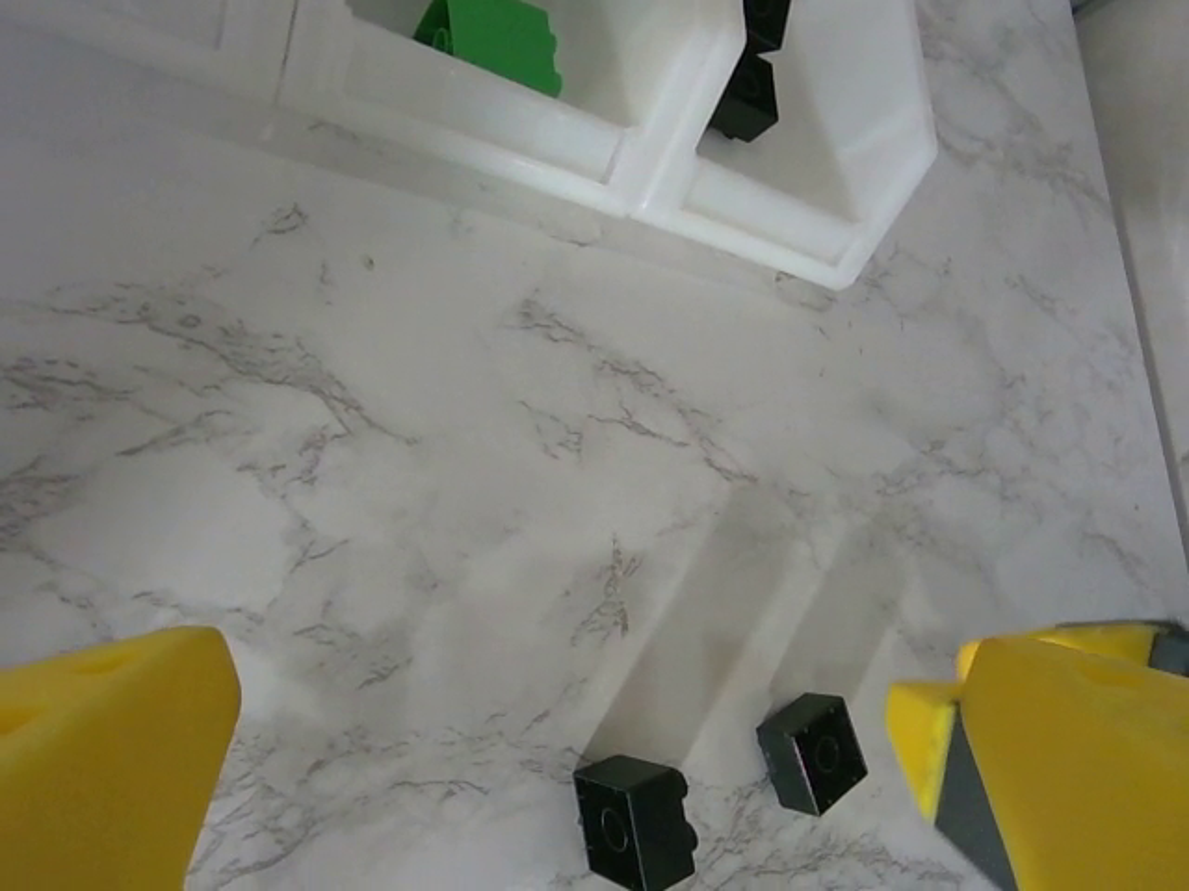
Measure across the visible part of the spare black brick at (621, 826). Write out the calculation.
Physical span ≈ 3.3 cm
Edge pixels: (584, 833), (685, 815)
Span in pixels = √((685 − 584)² + (833 − 815)²) = 103 px
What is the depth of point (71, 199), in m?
0.193
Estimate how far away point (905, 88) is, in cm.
30.4
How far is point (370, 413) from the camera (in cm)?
22.6
